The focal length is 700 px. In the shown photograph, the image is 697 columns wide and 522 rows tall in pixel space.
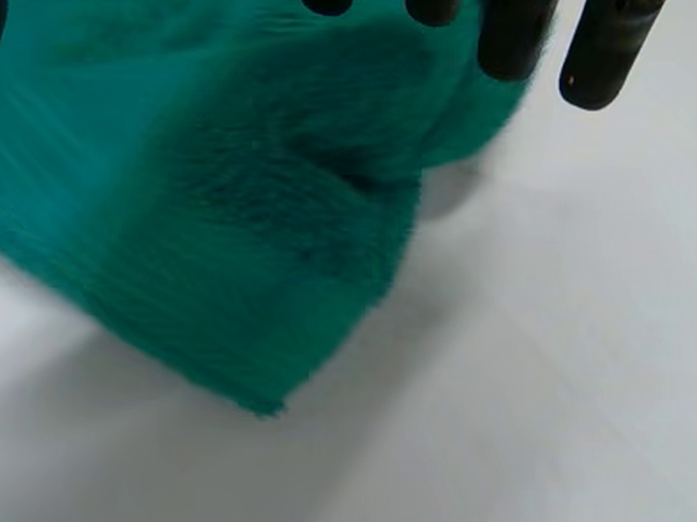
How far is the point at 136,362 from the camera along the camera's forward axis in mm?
189

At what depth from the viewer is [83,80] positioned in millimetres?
227

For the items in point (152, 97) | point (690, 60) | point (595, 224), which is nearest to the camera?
point (152, 97)

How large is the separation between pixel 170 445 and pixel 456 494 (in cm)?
8.5

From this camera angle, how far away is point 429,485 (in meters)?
0.205

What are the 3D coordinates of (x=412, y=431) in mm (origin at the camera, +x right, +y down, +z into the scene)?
(19, 51, 212)

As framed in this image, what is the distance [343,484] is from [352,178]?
0.109 m

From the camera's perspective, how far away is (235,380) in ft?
0.646

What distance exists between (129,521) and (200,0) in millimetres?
188

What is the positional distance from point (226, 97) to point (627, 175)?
0.657 ft

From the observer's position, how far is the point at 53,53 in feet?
0.758

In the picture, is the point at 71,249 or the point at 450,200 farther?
the point at 450,200

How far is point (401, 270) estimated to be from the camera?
0.247 meters

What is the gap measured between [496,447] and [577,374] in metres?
0.050

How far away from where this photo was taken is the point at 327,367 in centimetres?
21.2

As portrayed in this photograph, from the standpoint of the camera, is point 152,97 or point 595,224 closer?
point 152,97

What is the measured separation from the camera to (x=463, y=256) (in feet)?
0.863

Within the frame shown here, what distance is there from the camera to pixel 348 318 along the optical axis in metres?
0.224

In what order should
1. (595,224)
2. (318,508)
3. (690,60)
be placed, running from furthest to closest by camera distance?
1. (690,60)
2. (595,224)
3. (318,508)

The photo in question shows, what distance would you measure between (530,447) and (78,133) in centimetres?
17.6

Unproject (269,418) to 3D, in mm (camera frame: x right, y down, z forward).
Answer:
(-23, 45, 196)

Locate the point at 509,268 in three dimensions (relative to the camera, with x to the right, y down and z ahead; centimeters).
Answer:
(6.1, 0.3, 26.9)

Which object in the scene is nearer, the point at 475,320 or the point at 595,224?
the point at 475,320
